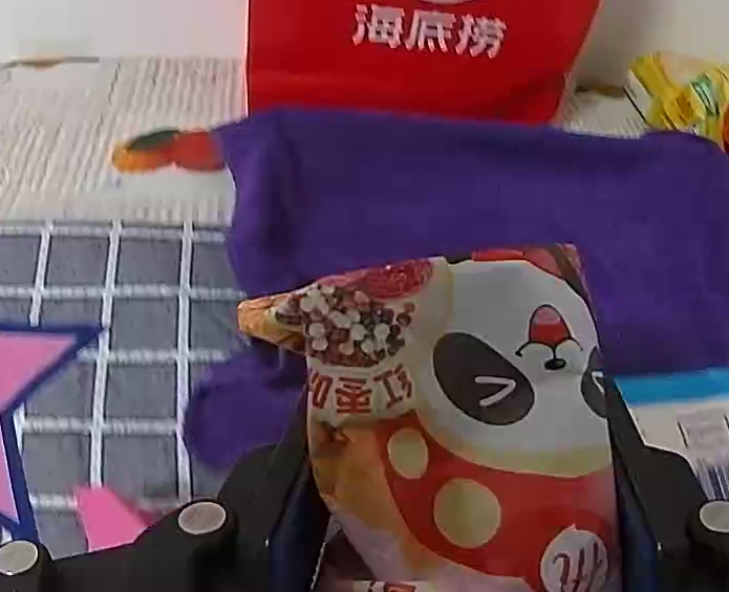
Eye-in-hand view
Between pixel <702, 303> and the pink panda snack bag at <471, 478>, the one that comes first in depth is the pink panda snack bag at <471, 478>.
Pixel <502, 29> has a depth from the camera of 15 inches.
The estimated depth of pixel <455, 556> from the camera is 3 inches.
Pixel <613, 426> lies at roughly 4 inches from the camera.
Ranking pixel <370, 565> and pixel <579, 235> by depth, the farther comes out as pixel <579, 235>.
